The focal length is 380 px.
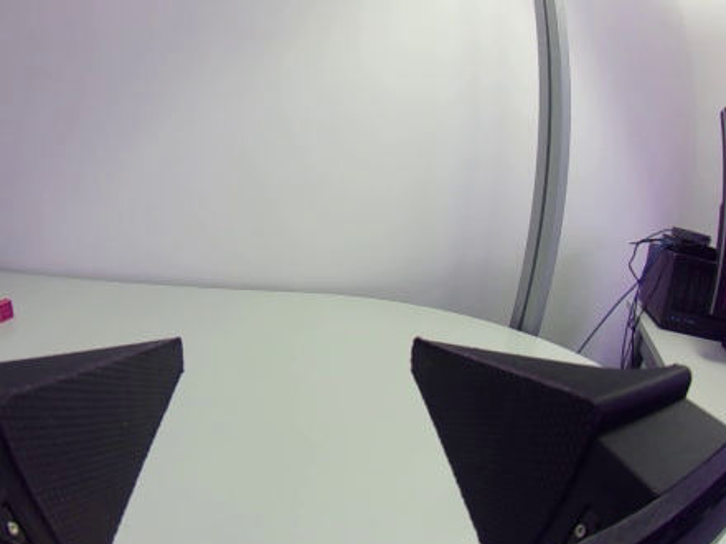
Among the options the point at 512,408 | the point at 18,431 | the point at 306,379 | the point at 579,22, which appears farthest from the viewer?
the point at 579,22

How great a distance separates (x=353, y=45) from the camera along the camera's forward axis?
2.297 feet

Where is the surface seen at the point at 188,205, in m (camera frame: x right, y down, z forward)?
(-0.353, -0.136, 0.702)

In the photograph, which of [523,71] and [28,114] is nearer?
[28,114]

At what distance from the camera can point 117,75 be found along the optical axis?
581mm

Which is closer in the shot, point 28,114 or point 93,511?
point 93,511

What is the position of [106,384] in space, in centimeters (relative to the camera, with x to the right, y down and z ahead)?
(-5.4, 2.5, 6.4)

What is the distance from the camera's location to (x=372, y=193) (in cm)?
79.9

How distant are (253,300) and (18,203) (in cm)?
61.4

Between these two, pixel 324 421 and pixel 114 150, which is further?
pixel 114 150

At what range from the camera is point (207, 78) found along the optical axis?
641 mm

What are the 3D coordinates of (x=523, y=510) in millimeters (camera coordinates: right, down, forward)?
(35, 48, 60)

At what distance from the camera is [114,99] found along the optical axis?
1.951ft

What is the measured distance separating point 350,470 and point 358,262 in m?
0.562

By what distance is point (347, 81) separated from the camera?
720mm

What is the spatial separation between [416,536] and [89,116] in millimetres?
885

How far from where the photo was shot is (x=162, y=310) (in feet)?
1.897

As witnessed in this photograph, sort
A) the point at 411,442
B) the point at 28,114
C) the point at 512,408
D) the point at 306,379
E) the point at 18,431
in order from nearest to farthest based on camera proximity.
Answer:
the point at 18,431 < the point at 512,408 < the point at 411,442 < the point at 306,379 < the point at 28,114

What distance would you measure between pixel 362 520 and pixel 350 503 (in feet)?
0.066

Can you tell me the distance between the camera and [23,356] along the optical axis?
1.096 feet

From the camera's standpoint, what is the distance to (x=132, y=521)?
0.631ft

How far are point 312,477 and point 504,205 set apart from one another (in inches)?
31.42

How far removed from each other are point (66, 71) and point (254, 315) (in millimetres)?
684
